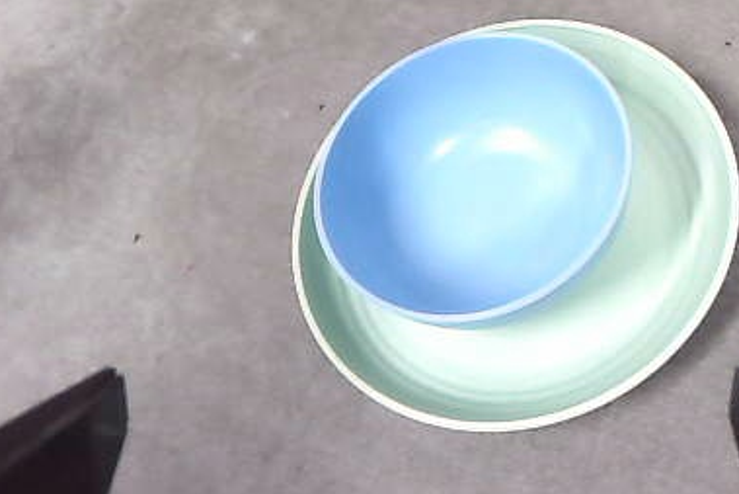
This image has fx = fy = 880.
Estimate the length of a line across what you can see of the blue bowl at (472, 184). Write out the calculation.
True size ≈ 13.4 cm
Edges: (362, 289), (589, 63)
Apparent size = sqrt((589 - 362)^2 + (289 - 63)^2) = 320 px
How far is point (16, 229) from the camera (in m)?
0.50
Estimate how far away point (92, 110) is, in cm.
53.2
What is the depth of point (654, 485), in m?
0.34
